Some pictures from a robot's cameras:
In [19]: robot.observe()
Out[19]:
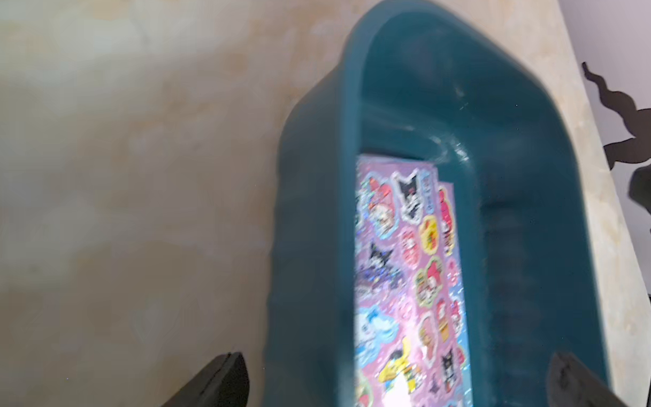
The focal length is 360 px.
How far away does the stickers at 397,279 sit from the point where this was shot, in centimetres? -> 16
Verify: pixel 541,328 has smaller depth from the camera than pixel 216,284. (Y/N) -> N.
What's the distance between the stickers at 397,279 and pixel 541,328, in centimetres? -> 9
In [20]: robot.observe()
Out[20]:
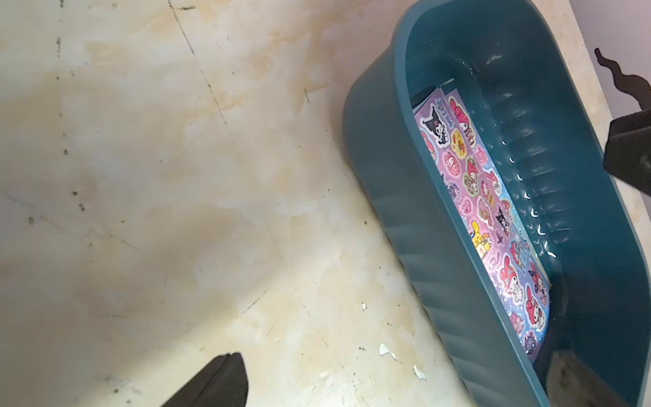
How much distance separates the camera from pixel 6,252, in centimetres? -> 13
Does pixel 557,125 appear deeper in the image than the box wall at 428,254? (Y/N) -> Y.
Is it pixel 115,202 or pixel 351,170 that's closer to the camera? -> pixel 115,202
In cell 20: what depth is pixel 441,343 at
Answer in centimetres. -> 21
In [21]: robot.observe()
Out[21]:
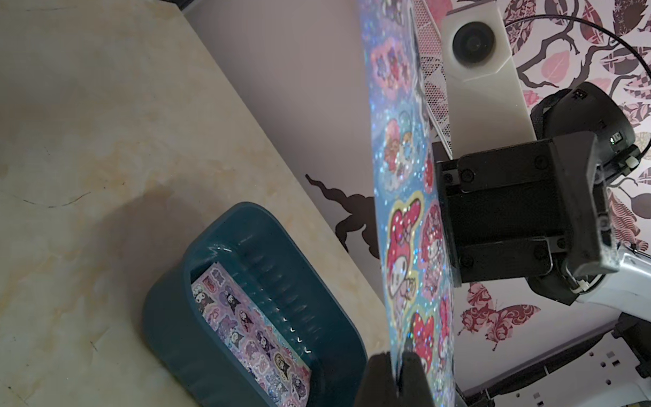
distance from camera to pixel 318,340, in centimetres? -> 47
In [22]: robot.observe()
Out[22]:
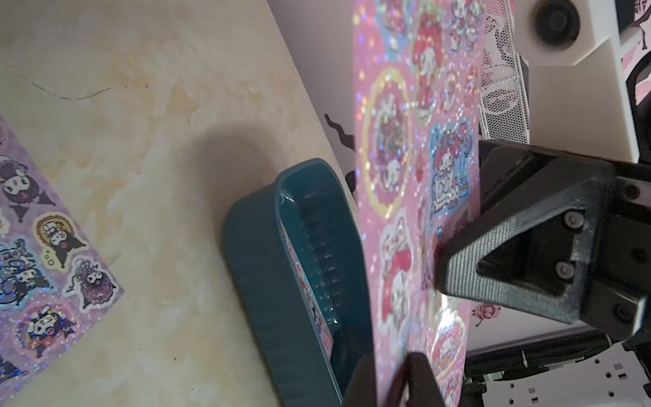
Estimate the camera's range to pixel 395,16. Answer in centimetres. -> 7
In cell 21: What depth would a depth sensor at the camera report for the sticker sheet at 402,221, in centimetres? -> 10
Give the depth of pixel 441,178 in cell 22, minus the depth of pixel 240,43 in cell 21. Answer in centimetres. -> -59
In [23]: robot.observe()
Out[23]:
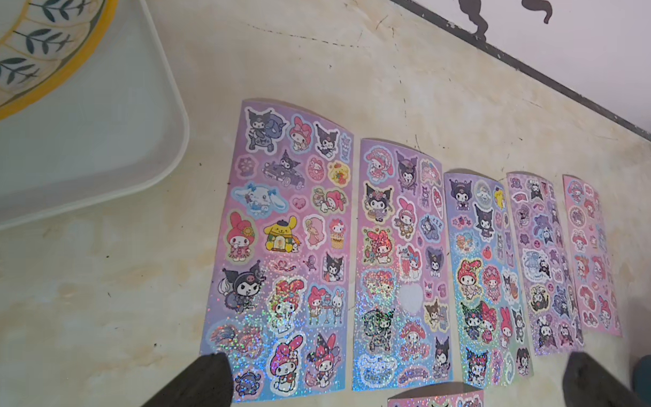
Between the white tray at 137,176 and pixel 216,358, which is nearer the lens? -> pixel 216,358
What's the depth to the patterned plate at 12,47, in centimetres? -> 19
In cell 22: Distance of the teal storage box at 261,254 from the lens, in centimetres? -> 31
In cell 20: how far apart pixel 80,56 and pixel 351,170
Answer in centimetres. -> 12
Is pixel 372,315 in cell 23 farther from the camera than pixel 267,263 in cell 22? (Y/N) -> N.
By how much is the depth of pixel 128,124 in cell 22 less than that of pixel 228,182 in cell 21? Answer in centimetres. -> 23
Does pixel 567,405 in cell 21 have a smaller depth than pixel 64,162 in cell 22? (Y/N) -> N.
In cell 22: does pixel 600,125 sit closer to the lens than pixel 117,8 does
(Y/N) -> Y.
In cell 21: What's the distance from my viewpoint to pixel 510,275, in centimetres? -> 19
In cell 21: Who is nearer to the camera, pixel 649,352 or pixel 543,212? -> pixel 543,212
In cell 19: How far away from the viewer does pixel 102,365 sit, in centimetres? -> 11
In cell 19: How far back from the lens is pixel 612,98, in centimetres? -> 44
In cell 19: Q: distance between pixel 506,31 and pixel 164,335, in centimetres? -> 32
